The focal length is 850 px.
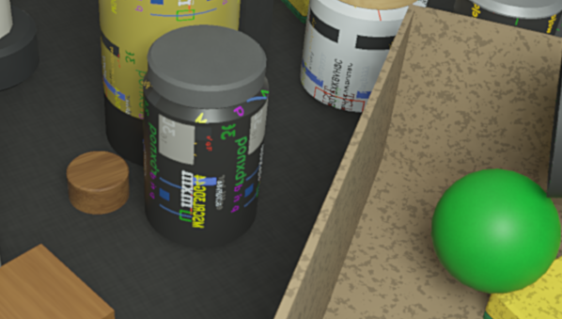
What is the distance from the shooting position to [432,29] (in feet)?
1.700

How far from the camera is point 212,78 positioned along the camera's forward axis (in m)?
0.440

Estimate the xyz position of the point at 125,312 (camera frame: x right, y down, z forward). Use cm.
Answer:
(-8.6, 8.5, 46.7)

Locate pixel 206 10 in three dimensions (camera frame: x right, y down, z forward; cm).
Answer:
(-4.4, -8.7, 49.4)

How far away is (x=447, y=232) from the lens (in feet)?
1.454

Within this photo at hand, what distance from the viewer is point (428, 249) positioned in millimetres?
523

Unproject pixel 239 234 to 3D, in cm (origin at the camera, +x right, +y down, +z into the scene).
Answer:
(-2.5, 4.5, 51.0)

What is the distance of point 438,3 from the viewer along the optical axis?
77.1cm

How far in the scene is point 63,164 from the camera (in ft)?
1.828

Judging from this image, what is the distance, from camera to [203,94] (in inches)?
17.13

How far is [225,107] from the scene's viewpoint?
445 millimetres

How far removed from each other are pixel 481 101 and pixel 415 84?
42 mm

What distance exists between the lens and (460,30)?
1.684 feet
